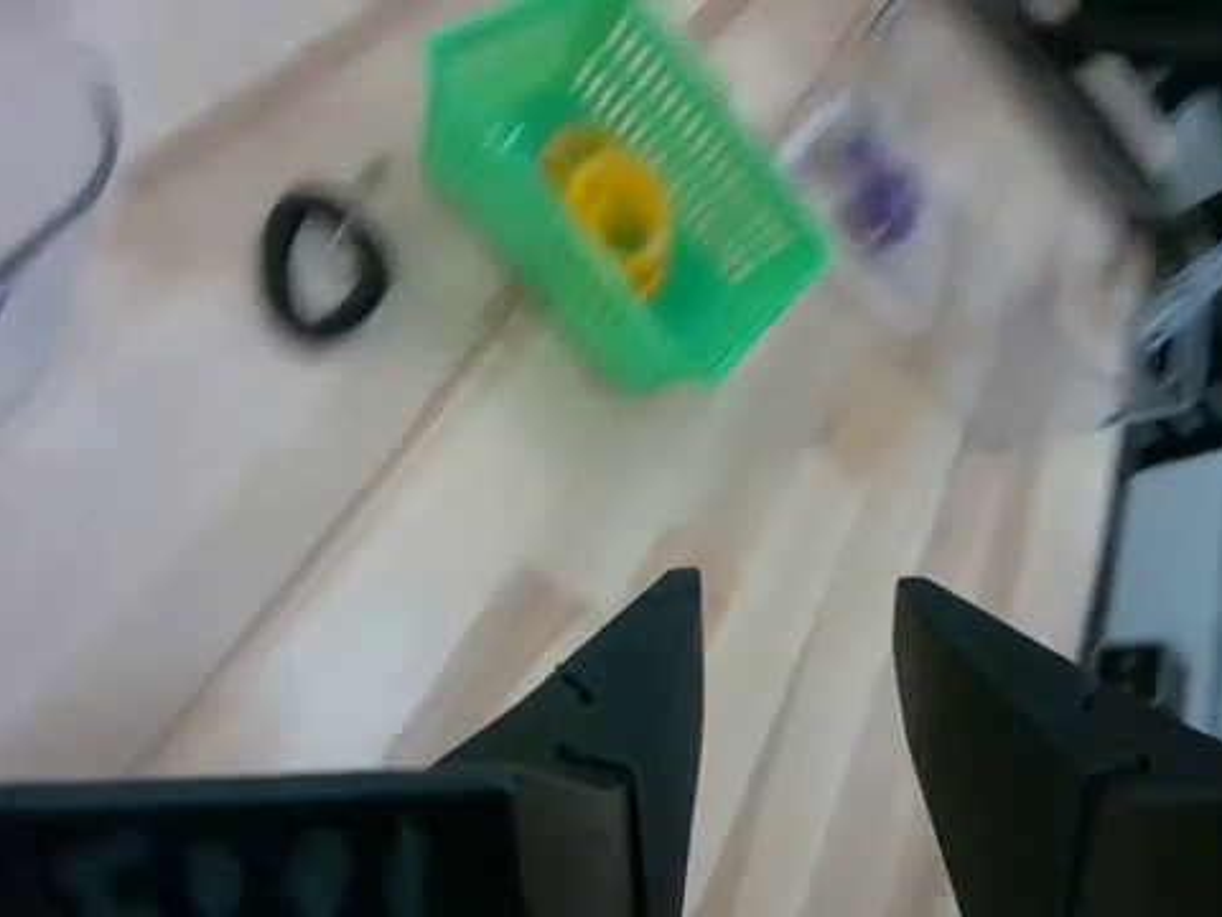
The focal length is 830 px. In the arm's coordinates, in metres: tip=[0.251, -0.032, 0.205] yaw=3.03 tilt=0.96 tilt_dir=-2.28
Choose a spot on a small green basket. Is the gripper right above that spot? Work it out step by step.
Small green basket: at (556, 64)
Going straight down, the gripper lands at: (368, 729)
Gap right in the picture ~ 0.028 m
Gap up in the picture ~ 0.282 m
Picture right, in the arm's axes = (cos(yaw), sin(yaw)) = (cos(3.03), sin(3.03)) = (-0.994, 0.111)
Picture up, in the arm's axes = (-sin(yaw), cos(yaw)) = (-0.111, -0.994)
Move = gap right * picture right + gap up * picture up = 0.028 * (-0.994, 0.111) + 0.282 * (-0.111, -0.994) = (-0.059, -0.277) m
New position = tip + move = (0.251, -0.032) + (-0.059, -0.277) = (0.192, -0.309) m
Distance to move = sqrt((-0.059)**2 + (-0.277)**2) = 0.283 m
Lined up (within 0.02 m)? 0.283 >= 0.02, so no
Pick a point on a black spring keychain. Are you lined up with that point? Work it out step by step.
Black spring keychain: at (306, 205)
Going straight down, the gripper lands at: (368, 729)
Gap right in the picture ~ -0.052 m
Gap up in the picture ~ 0.174 m
Picture right, in the arm's axes = (cos(yaw), sin(yaw)) = (cos(3.03), sin(3.03)) = (-0.994, 0.111)
Picture up, in the arm's axes = (-sin(yaw), cos(yaw)) = (-0.111, -0.994)
Move = gap right * picture right + gap up * picture up = -0.052 * (-0.994, 0.111) + 0.174 * (-0.111, -0.994) = (0.032, -0.179) m
New position = tip + move = (0.251, -0.032) + (0.032, -0.179) = (0.283, -0.211) m
Distance to move = sqrt(0.032**2 + (-0.179)**2) = 0.182 m
Lined up (within 0.02 m)? 0.182 >= 0.02, so no
